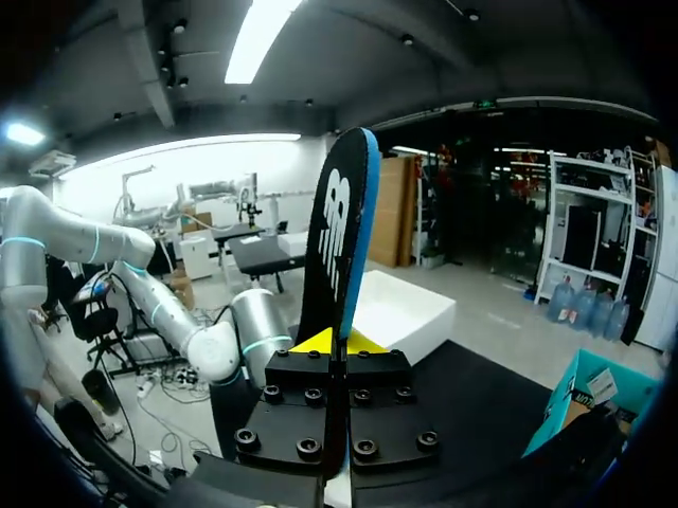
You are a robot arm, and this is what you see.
Compute the depth of the surface at (408,343) in camera coordinates. Use a full sentence.
Looking through the camera, the surface at (408,343) is about 1.6 feet away.

What is the depth value of the surface at (338,67)? Use a full sentence.
The distance from the camera to the surface at (338,67) is 9.2 feet.

In this picture, how far from the camera is the surface at (220,225)? Use a full sentence.
The camera's distance to the surface at (220,225) comes out to 12.7 feet.

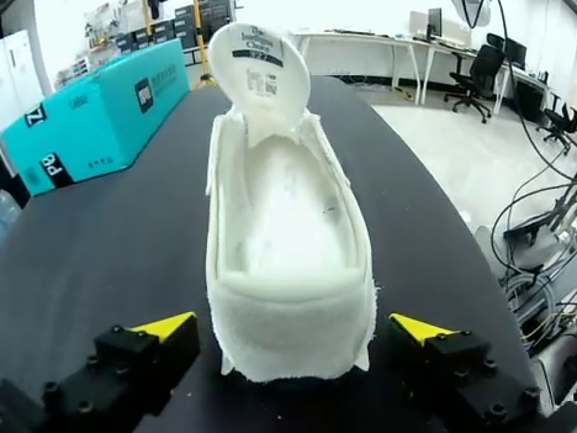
Compute the depth of the surface at (504,178) in camera coordinates. Use a full sentence.
Looking through the camera, the surface at (504,178) is about 4.9 feet away.

What is the depth value of the surface at (206,167)? Use a full sentence.
The distance from the camera to the surface at (206,167) is 1.0 feet.

In this picture, how far from the camera is the surface at (120,270)? Use a full sentence.
The camera's distance to the surface at (120,270) comes out to 0.7 feet.

